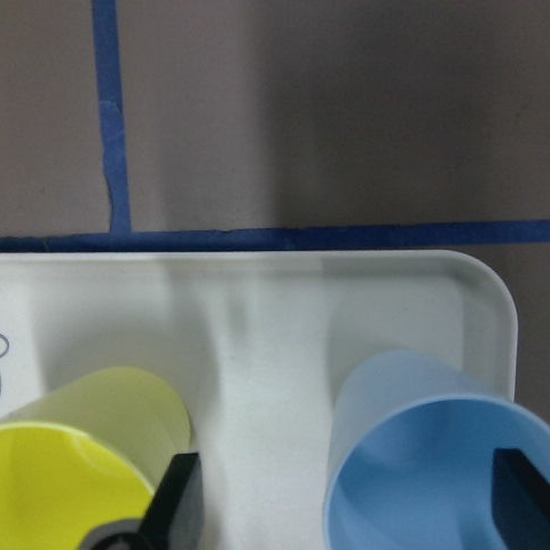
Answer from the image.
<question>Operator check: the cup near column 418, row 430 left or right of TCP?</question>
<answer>right</answer>
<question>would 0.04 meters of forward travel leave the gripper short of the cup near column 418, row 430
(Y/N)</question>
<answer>Y</answer>
